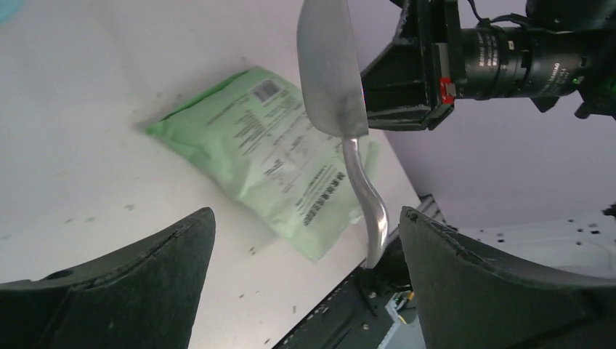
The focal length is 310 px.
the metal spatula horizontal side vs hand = right
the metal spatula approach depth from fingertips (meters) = 0.08
